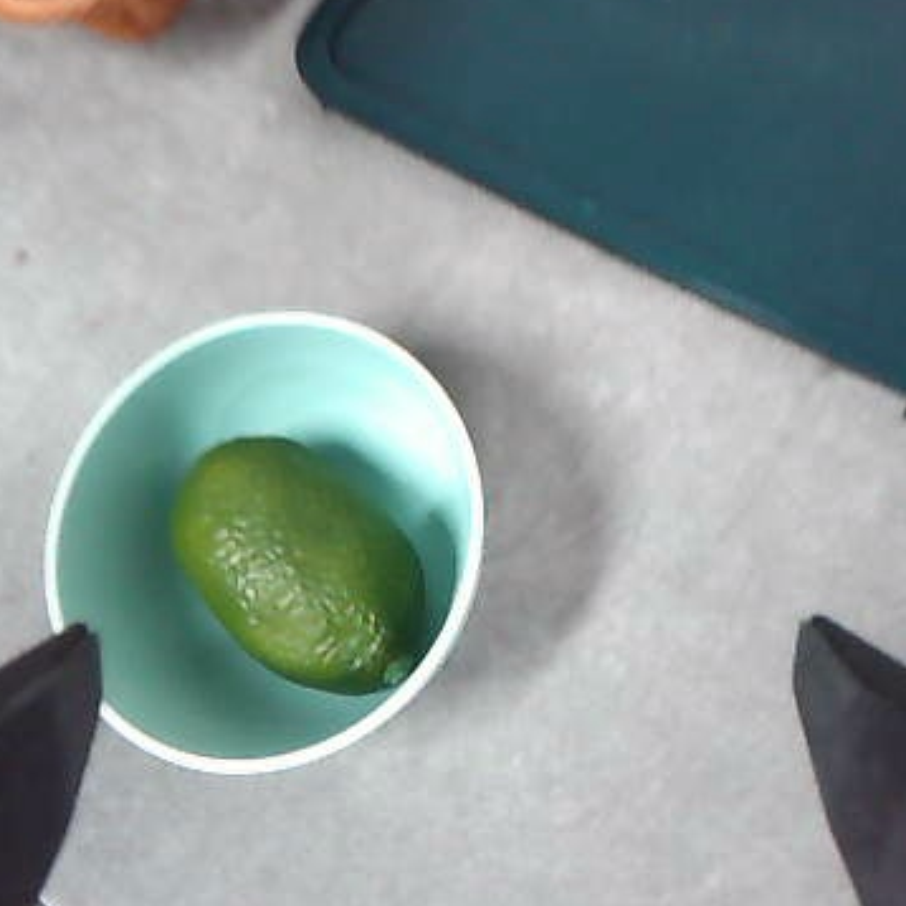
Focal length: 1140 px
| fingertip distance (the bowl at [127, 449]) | 22.3 cm |
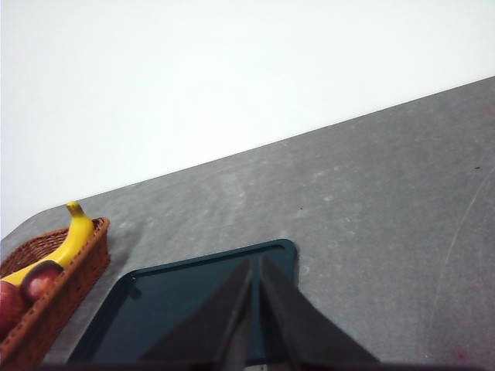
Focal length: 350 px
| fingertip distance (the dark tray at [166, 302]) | 34.7 cm |
